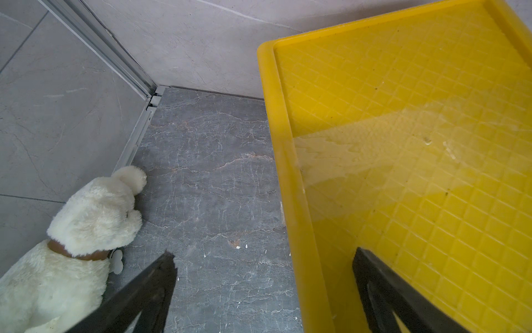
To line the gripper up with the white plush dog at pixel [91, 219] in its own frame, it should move 0.234 metres to the left and 0.092 metres down.
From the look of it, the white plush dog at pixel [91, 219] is 0.250 metres from the camera.
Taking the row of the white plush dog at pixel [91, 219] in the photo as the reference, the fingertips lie below it.
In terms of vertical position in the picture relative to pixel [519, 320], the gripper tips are further up.
